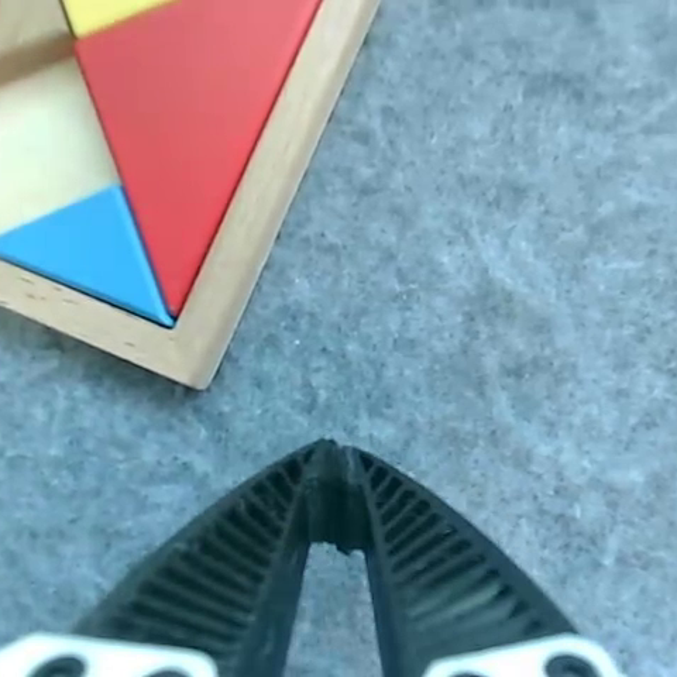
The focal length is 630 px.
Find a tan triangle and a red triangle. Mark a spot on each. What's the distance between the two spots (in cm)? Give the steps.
Tan triangle: at (13, 38), depth ~ 14.4 cm
Red triangle: at (185, 78), depth ~ 14.0 cm
Gap in the image plane ~ 4.2 cm
Depth gap = 14.4 - 14.0 = 0.4 cm
Distance = sqrt(gap in the image plane**2 + depth gap**2) = sqrt(4.2**2 + 0.4**2) = 4.2 cm
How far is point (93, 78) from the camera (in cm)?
14.1
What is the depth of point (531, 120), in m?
0.14
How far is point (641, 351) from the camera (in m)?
0.14
